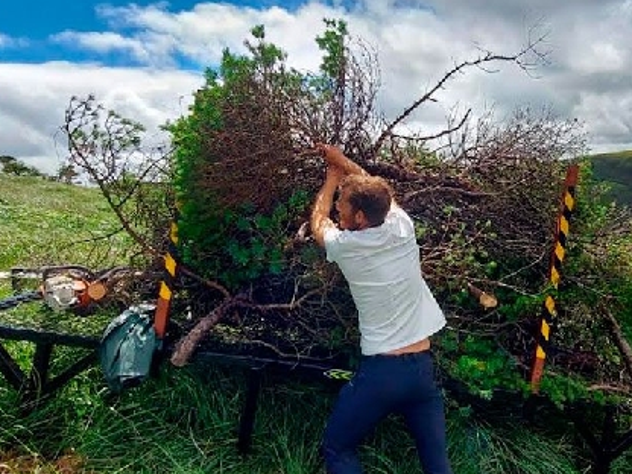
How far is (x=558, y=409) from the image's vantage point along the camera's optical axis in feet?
18.4

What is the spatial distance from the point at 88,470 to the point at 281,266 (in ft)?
6.28

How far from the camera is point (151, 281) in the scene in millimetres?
6842

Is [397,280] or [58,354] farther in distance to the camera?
[58,354]

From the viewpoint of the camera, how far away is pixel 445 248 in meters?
5.78

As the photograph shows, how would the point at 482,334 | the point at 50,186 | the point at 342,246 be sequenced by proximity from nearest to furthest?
the point at 342,246, the point at 482,334, the point at 50,186

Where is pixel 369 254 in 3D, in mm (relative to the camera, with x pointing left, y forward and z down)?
(-308, 4399, 99)

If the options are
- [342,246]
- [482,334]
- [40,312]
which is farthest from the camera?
[40,312]

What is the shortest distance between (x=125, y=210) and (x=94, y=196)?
3172 centimetres

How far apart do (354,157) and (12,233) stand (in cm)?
1302

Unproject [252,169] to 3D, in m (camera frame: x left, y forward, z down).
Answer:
(0.46, 5.75, -0.49)

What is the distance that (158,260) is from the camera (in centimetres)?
661

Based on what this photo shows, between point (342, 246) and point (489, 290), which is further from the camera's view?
point (489, 290)

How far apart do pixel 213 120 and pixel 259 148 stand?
1.38 feet

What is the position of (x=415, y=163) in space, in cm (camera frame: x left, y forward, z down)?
(-83, 645, -62)

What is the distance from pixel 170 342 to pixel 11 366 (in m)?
1.22

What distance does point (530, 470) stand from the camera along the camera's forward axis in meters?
5.34

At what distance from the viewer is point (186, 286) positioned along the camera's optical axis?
6345 millimetres

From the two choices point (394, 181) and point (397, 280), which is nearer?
point (397, 280)

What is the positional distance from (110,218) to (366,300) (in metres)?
23.3

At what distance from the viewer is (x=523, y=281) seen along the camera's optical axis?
237 inches

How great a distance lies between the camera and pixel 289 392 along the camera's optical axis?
586 cm

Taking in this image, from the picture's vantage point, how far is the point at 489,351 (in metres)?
5.63
